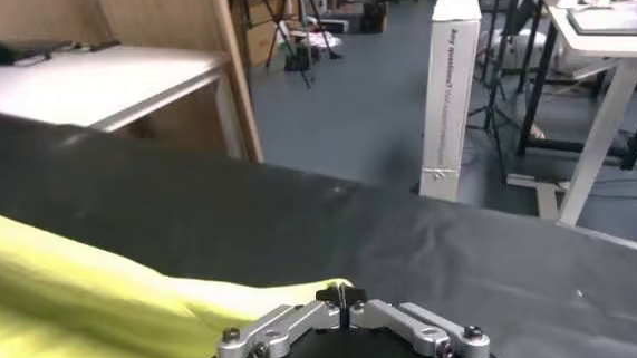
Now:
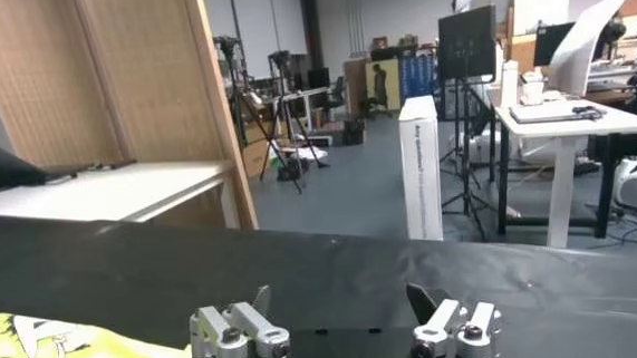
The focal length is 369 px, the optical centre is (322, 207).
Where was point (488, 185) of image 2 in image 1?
[514, 97]
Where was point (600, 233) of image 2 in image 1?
[628, 165]
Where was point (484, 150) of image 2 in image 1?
[519, 53]
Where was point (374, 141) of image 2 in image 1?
[395, 30]
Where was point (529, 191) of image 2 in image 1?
[560, 107]
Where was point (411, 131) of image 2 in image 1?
[445, 35]
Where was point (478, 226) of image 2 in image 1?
[496, 145]
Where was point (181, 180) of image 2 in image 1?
[168, 75]
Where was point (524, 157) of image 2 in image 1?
[561, 66]
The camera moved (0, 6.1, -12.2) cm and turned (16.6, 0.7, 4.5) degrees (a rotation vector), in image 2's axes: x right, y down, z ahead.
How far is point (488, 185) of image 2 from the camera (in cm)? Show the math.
Same point in image 1: (514, 97)
Lens distortion: small
Without the rotation = (514, 97) rotated by (-16.6, -0.7, -4.5) degrees = (495, 194)
Disparity in y = 194 - 185 = 9 px, too small to triangulate
Estimated depth ≈ 290.5 cm
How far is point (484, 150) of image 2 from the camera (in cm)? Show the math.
Same point in image 1: (519, 53)
Lens distortion: small
Without the rotation = (519, 53) rotated by (-16.6, -0.7, -4.5) degrees = (491, 155)
Disparity in x = 491 - 484 = 7 px, too small to triangulate
Estimated depth ≈ 343.3 cm
